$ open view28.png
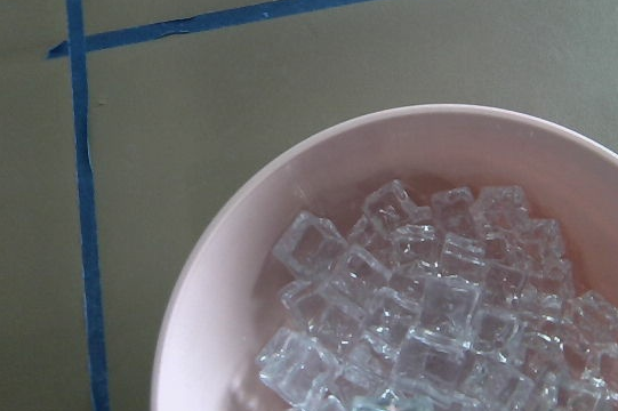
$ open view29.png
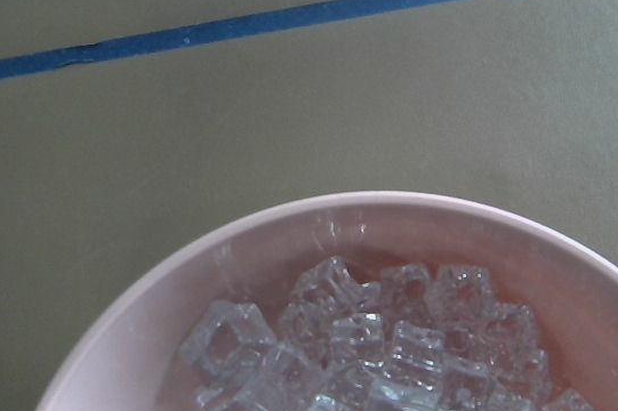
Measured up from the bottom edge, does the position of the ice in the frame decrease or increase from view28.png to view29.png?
decrease
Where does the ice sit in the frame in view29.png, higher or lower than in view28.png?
lower
